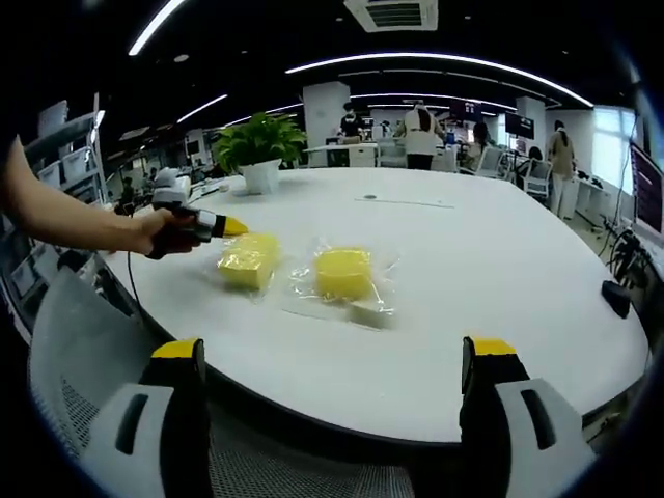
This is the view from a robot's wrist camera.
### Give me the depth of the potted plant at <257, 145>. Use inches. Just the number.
28.1

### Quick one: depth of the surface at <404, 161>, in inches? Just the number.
119.7

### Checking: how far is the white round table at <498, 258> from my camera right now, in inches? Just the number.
12.4

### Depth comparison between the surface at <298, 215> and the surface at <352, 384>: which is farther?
surface at <298, 215>

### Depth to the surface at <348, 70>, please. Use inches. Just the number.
161.8

